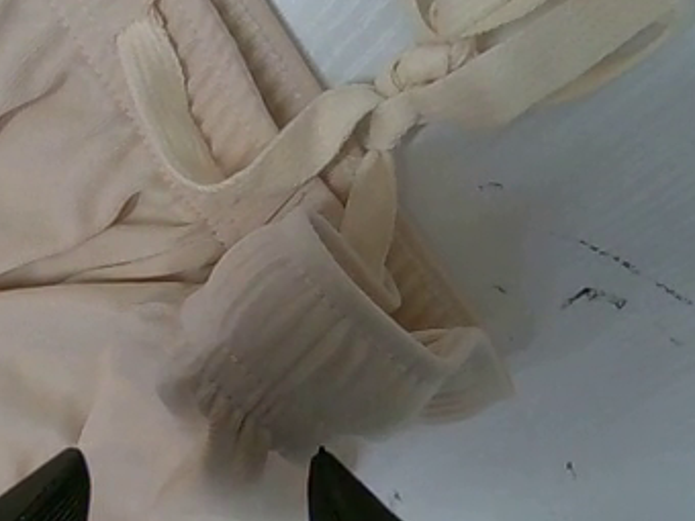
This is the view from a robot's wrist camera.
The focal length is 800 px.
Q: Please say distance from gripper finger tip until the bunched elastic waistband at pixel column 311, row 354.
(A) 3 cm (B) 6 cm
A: (A) 3 cm
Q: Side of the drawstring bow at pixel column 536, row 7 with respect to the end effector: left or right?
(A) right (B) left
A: (A) right
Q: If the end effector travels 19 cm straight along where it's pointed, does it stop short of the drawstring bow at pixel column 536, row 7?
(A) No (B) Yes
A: (A) No
